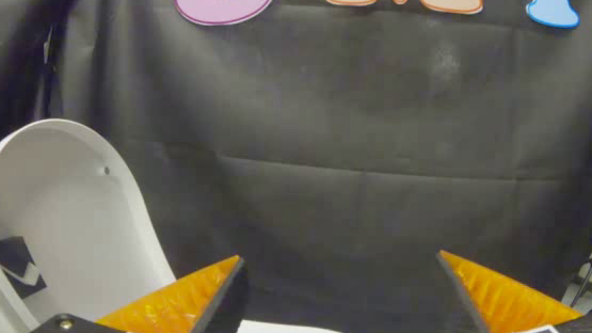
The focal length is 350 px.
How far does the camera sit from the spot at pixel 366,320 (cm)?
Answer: Depth: 78.4 cm.
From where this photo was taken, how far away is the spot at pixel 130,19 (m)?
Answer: About 0.764 m.
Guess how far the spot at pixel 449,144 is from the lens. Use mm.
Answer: About 686 mm.
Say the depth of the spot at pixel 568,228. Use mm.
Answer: About 669 mm.
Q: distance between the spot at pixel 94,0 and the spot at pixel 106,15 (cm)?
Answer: roughly 6.3 cm
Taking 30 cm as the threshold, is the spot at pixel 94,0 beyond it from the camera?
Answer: Yes.
